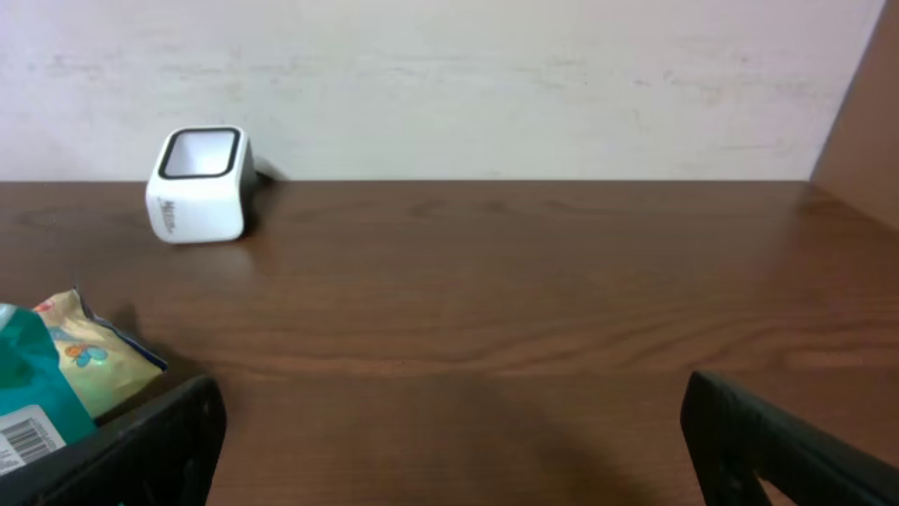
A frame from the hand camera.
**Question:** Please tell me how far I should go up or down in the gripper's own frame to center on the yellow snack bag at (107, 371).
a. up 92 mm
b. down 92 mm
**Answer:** b

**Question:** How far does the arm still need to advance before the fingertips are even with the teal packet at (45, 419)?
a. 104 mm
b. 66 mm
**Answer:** b

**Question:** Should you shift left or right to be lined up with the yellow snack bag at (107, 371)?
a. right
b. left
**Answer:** b

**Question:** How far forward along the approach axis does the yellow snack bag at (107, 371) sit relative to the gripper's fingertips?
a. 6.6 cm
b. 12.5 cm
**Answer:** b

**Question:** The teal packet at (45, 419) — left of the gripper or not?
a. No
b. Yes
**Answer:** b

